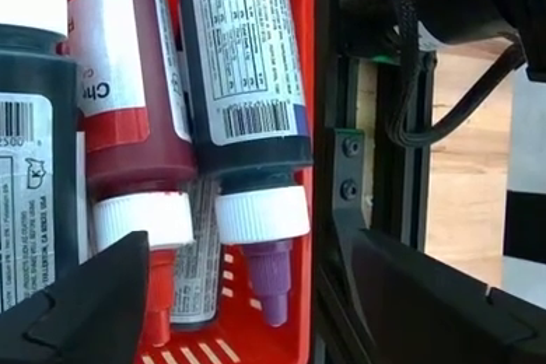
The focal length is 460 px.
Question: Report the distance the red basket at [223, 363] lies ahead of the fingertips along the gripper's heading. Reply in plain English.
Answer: The forward offset of the red basket at [223, 363] from the gripper's fingertips along the approach axis is 2.6 cm.

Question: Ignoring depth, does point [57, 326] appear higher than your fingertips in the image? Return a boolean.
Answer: False.

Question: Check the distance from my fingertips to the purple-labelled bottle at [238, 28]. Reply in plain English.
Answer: Measured at the fingertips, my distance to the purple-labelled bottle at [238, 28] is 6.3 cm.

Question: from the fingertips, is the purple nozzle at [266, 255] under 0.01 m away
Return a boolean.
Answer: False

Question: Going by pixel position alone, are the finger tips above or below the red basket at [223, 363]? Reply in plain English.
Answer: The finger tips appear above the red basket at [223, 363] in the image.

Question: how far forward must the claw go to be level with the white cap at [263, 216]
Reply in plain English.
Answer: Along where the gripper points, the separation between its tips and the white cap at [263, 216] is 2.1 cm.

